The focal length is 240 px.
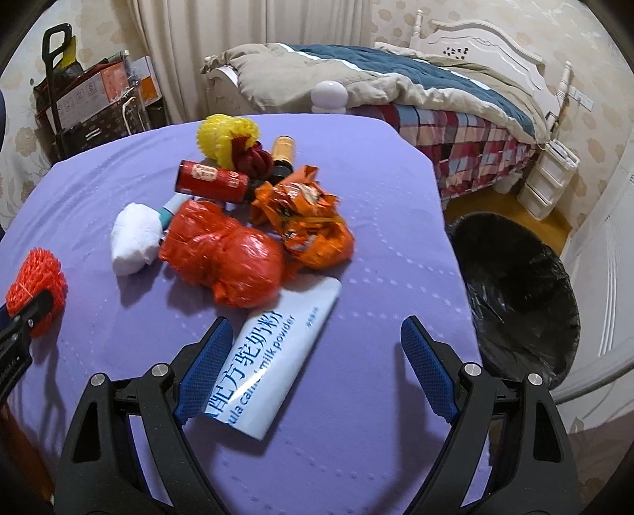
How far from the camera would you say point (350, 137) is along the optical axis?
267 millimetres

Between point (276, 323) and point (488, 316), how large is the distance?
1.192ft

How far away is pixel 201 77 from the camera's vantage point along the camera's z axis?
1307 mm

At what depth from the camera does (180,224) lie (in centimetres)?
11.9

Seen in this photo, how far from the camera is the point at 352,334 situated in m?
0.123

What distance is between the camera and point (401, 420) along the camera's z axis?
0.308 feet

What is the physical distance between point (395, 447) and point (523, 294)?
0.404 metres

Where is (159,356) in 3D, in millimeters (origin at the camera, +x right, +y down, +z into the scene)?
(-91, 58, 110)

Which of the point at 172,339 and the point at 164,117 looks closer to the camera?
the point at 172,339

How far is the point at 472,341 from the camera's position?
0.117m

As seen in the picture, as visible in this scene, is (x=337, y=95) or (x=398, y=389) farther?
(x=337, y=95)

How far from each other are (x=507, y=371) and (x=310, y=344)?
0.213 meters

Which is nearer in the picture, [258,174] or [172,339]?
[172,339]

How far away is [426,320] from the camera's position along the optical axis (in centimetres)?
12.6

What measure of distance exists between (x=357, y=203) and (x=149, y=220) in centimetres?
15.7

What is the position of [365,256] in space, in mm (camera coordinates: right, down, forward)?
(31, 1, 155)

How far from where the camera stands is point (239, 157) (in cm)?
17.7
